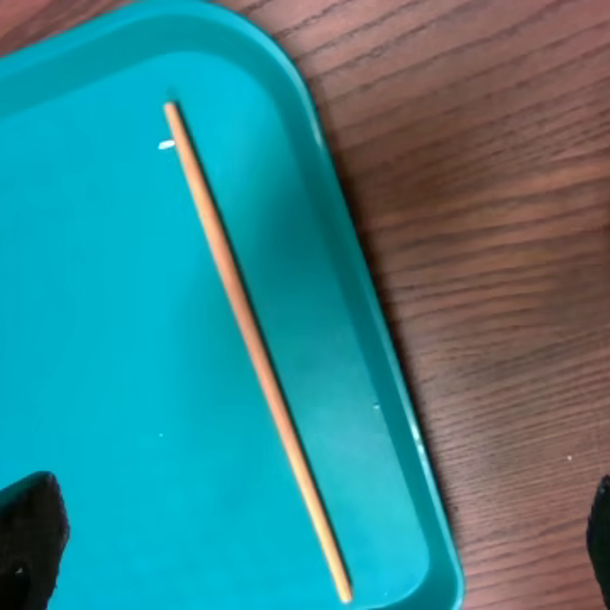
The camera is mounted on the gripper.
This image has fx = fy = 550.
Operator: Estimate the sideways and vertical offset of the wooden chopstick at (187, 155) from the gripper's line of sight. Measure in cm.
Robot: Left by 5 cm / up by 4 cm.
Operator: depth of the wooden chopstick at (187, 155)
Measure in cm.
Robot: 21 cm.
